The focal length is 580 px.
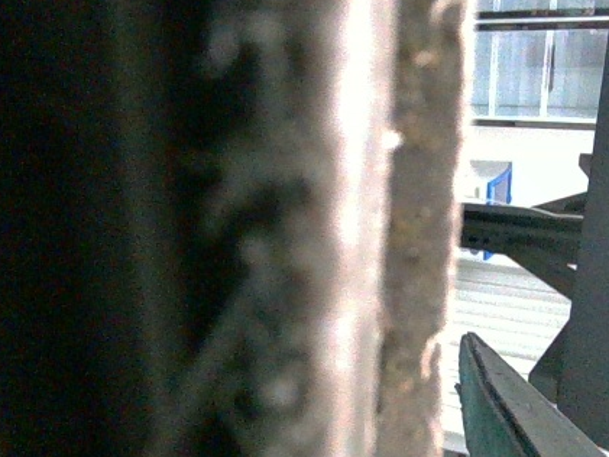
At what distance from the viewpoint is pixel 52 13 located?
47 millimetres

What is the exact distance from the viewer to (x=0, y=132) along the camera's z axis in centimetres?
4.8

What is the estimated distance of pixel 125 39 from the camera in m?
0.048

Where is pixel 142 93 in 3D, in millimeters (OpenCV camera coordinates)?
(-13, -11, 49)

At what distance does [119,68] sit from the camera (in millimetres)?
48

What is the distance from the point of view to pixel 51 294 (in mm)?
53

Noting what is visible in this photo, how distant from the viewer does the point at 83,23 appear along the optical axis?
0.047 m

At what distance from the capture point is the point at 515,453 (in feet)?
0.242

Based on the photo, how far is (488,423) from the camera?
0.271 ft

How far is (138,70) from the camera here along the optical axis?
4.9cm
